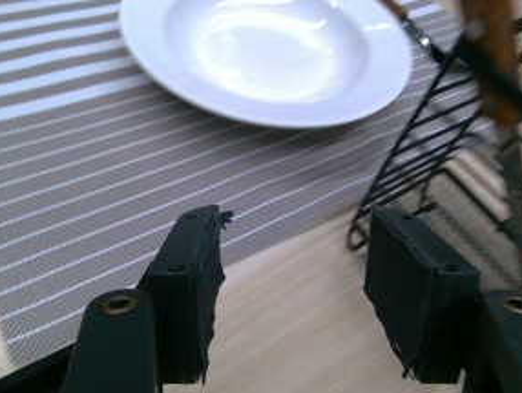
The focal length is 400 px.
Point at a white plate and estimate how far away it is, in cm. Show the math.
Position in the image: (280, 63)
Edge pixels: (139, 63), (411, 63)
Apparent span = 411 - 139 = 272 px
True span ≈ 18.7 cm
Depth = focal length · true span / apparent span = 400 · 18.7 / 272 = 27.5 cm
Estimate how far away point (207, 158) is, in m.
0.253
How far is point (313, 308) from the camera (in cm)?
21.0
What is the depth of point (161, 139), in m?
0.256
